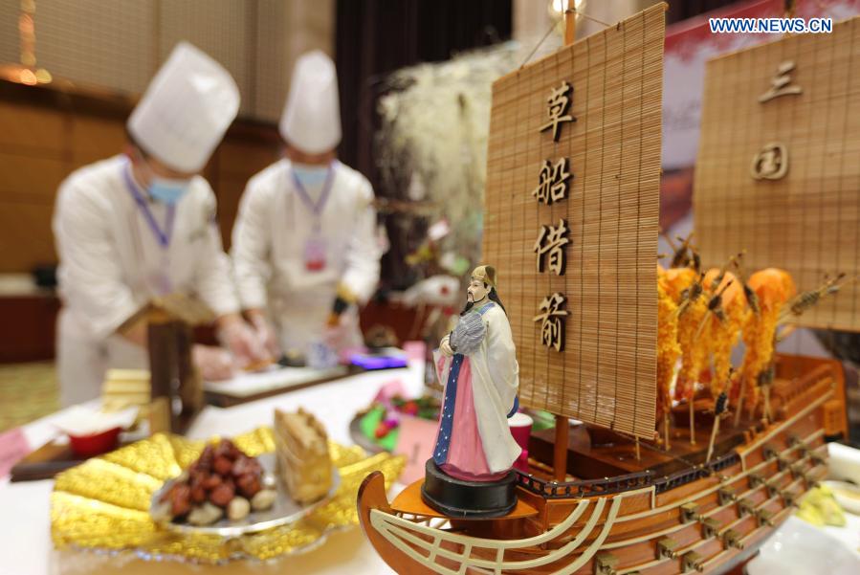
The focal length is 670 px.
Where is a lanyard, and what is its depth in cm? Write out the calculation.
Pixel: (148, 213)
Edge pixels: (123, 169), (169, 244)
Span in pixels = sqrt((169 - 123)^2 + (244 - 169)^2) = 88 px
Physical span: about 21.3 cm
Distance from the camera = focal length * physical span / span in pixels = 670 * 21.3 / 88 = 162.2 cm
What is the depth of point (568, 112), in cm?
76.5
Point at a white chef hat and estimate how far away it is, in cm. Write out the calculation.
Pixel: (185, 110)
Edge pixels: (164, 163), (208, 55)
Span in pixels = sqrt((208 - 164)^2 + (163 - 55)^2) = 117 px
Physical span: about 26.9 cm
Distance from the camera = focal length * physical span / span in pixels = 670 * 26.9 / 117 = 154.0 cm
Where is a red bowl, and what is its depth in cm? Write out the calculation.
Pixel: (95, 443)
Edge pixels: (72, 448), (119, 437)
Span in pixels = sqrt((119 - 72)^2 + (448 - 437)^2) = 48 px
Physical span: about 7.5 cm
Distance from the camera = focal length * physical span / span in pixels = 670 * 7.5 / 48 = 104.7 cm
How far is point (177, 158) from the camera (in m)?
1.533
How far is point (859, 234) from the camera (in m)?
1.016
